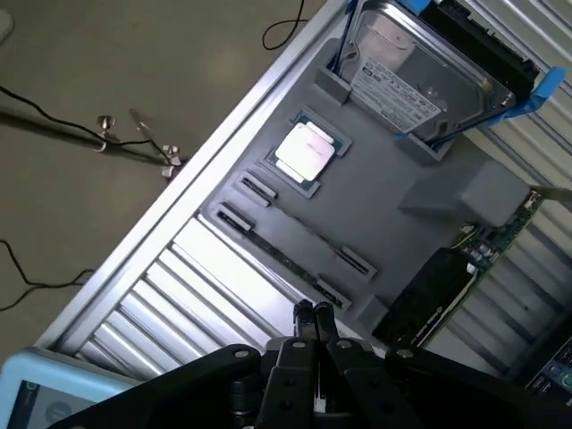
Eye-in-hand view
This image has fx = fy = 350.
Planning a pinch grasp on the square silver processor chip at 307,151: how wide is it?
The square silver processor chip at 307,151 measures 0.043 m across.
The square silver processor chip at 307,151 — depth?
The estimated depth of the square silver processor chip at 307,151 from the camera is 0.309 m.
